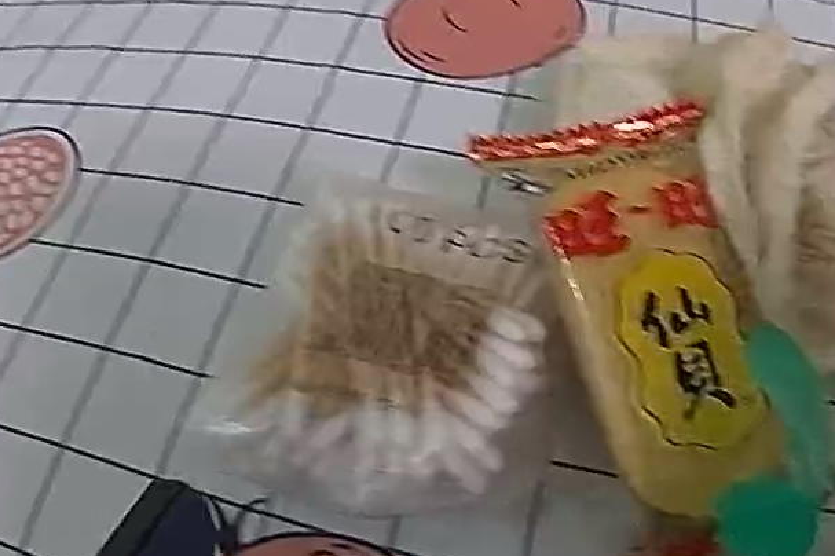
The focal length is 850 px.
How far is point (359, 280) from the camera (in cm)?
18.1
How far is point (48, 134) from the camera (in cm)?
24.5
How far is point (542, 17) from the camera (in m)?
0.287
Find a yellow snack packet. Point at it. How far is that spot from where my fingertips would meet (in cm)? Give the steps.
Where the fingertips would meet: at (536, 476), depth: about 13.1 cm
Yellow snack packet: at (652, 293), depth: about 16.8 cm
Forward = object depth - fingertip depth = 16.8 - 13.1 = 3.7 cm
Right of the fingertips: about 2.3 cm
Down from the fingertips: about -2.7 cm
Distance = sqrt(forward^2 + right^2 + down^2) = sqrt(3.7^2 + 2.3^2 + (-2.7)^2) = 5.1 cm
